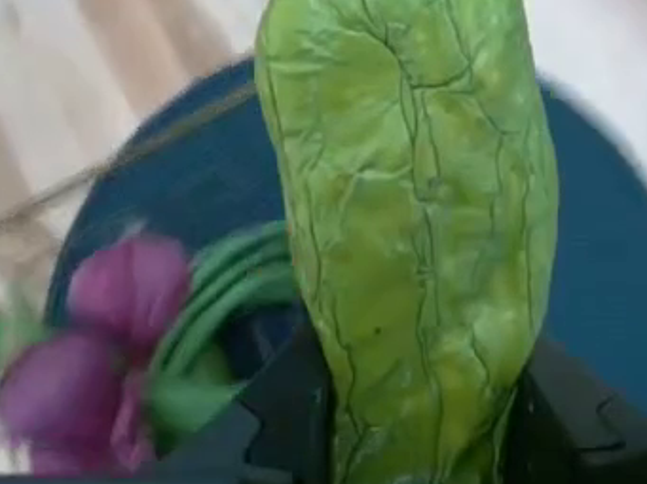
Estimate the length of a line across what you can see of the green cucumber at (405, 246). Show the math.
Real span ≈ 3.8 cm
Edge pixels: (293, 261), (557, 227)
Apparent span = √((557 - 293)² + (261 - 227)²) = 266 px
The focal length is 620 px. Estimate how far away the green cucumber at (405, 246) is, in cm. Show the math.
Distance = focal length × real span / apparent span = 620 × 3.8 / 266 = 8.9 cm
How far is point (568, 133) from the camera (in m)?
0.35
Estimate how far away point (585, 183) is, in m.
0.34
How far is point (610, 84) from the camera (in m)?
0.35
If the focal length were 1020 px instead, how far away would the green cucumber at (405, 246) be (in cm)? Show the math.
Distance = focal length × real span / apparent span = 1020 × 3.8 / 266 = 14.6 cm
